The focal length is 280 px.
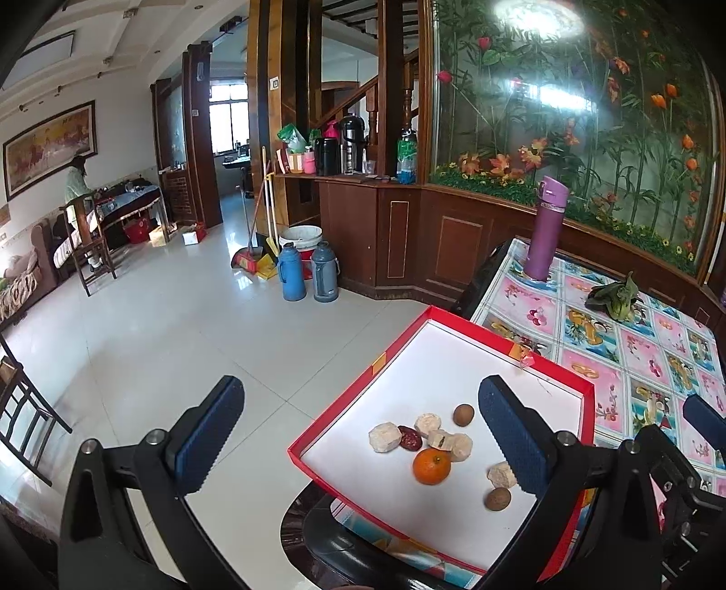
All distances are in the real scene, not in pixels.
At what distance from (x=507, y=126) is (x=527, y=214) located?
45.8 cm

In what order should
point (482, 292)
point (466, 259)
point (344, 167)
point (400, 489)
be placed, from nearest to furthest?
point (400, 489), point (482, 292), point (466, 259), point (344, 167)

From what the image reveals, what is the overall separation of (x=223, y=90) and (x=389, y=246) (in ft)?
16.32

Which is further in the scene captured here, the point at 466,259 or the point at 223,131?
the point at 223,131

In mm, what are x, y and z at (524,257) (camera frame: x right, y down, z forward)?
(411, -104, 608)

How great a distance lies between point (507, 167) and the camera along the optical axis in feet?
3.70

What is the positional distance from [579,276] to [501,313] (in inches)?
13.60

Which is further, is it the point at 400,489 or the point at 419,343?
the point at 419,343

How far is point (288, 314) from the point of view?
5.411 feet

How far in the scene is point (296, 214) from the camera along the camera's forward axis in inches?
79.70

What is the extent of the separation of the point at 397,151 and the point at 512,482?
1514 millimetres

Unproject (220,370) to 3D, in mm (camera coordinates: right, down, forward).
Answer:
(-705, 361, 1254)

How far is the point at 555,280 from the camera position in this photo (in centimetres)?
52.7

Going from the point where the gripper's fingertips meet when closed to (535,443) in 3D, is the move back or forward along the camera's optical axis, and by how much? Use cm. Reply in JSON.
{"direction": "back", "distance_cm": 6.9}

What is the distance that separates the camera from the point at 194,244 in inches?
104.86

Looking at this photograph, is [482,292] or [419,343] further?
[482,292]

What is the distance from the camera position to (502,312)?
0.42 m

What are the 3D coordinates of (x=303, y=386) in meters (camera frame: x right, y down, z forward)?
(-0.258, 0.398, 1.208)

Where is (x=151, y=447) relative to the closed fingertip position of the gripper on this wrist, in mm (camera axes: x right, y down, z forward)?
(-59, 7, -76)

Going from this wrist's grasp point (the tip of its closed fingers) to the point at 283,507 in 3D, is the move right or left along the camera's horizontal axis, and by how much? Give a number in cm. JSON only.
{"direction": "left", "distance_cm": 26.9}

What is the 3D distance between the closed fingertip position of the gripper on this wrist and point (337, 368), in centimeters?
121.8

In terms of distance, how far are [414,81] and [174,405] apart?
2207 millimetres

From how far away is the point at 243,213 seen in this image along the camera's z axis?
342.7cm

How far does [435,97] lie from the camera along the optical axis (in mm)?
1156

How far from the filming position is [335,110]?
1645mm

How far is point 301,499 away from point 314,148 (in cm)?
165.9

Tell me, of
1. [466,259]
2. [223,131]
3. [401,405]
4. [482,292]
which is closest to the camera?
[401,405]
